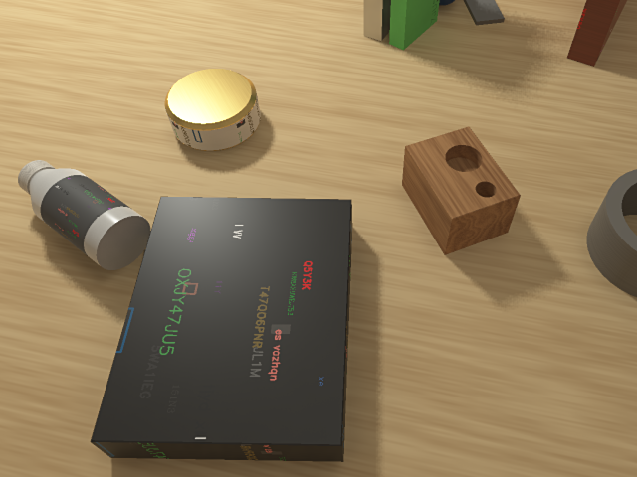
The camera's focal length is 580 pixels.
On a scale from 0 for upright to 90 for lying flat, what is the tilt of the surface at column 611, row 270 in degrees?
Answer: about 0°
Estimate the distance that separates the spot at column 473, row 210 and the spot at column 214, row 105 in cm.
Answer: about 25.9 centimeters
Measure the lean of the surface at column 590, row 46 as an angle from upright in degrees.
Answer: about 0°
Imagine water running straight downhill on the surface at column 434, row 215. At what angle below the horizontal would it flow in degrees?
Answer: about 90°
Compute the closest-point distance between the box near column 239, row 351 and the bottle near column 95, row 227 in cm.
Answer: about 0.9 centimeters
